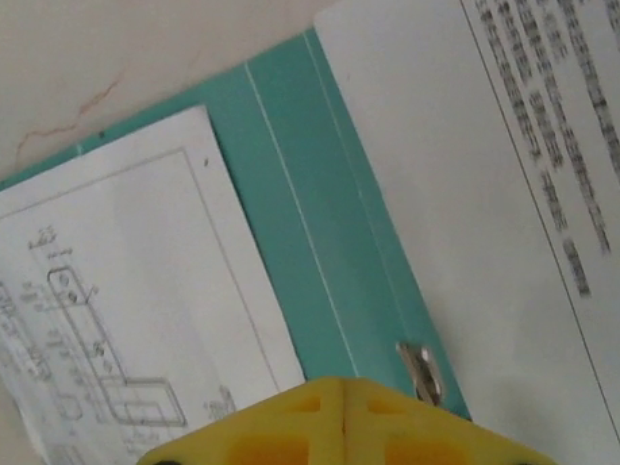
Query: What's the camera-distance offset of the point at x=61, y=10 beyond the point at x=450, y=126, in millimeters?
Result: 57 mm
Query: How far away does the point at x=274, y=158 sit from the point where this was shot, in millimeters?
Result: 140 mm
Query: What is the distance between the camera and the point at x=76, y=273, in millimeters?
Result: 214 mm
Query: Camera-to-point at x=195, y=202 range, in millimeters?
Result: 161 mm
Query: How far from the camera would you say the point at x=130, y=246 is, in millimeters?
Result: 188 mm
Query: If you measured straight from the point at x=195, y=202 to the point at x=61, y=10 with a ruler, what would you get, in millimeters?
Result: 74 mm
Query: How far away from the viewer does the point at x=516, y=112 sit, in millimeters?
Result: 101 mm
